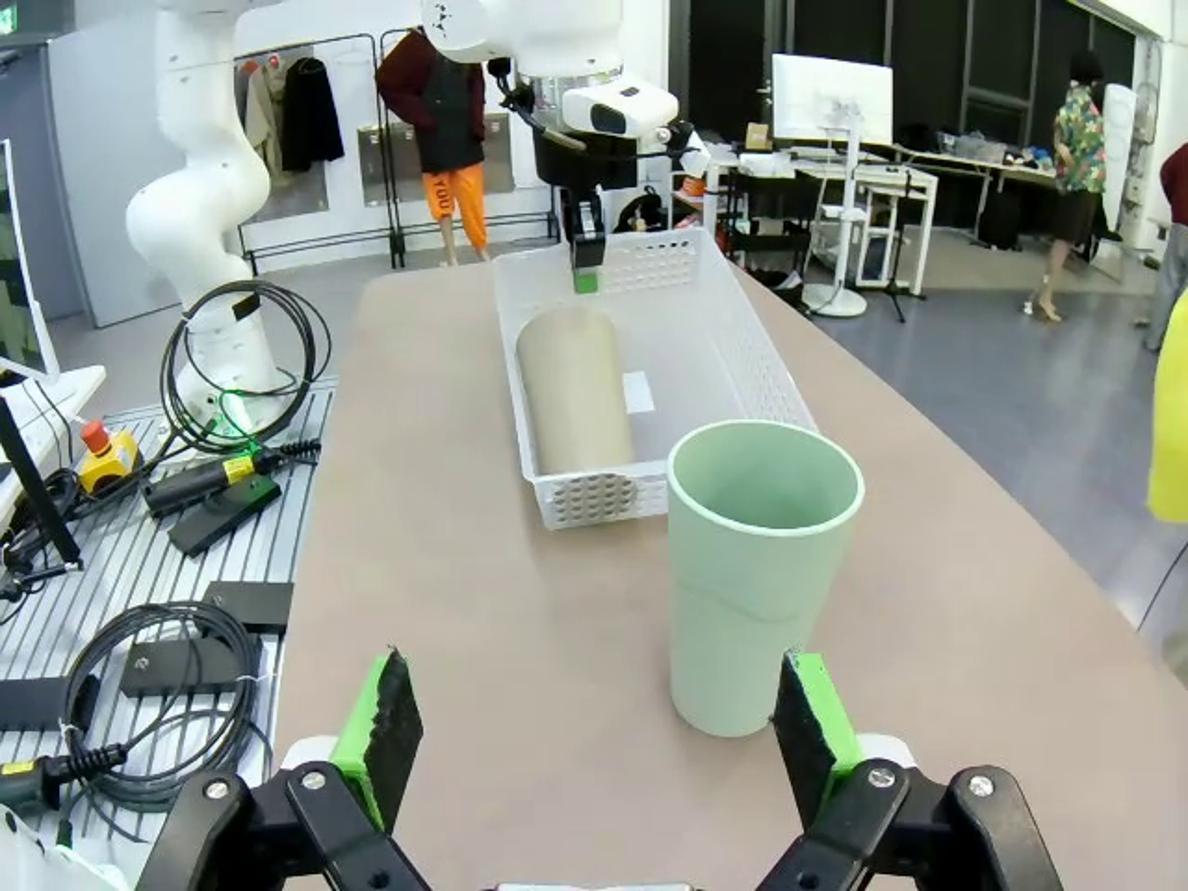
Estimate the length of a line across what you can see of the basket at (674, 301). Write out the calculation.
Actual span: about 21.4 cm
Edges: (513, 395), (775, 352)
Span in pixels = sqrt((775 - 513)^2 + (395 - 352)^2) = 266 px
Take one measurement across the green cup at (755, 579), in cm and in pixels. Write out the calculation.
Actual span: about 7.2 cm
Edges: (672, 579), (832, 579)
Span in pixels = 832 - 672 = 160 px
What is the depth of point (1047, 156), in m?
4.040
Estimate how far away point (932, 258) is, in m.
3.916
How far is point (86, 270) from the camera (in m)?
3.417
